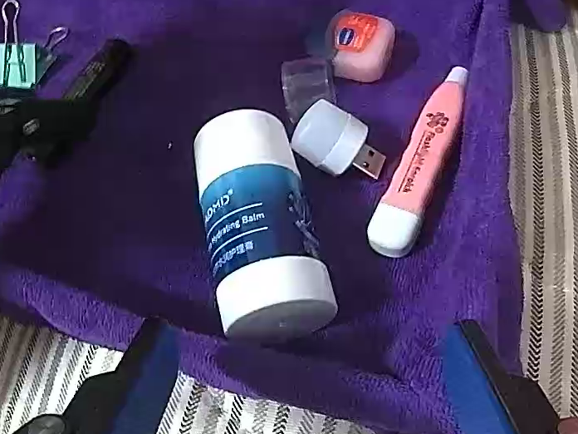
> Imagine wiping the image blank with a sideways stroke beginning at the left border. Does the mint binder clip vanish ahead of the centre point?
yes
> Poking the mint binder clip so it moves toward the image's vertical centre line: right or left side?
left
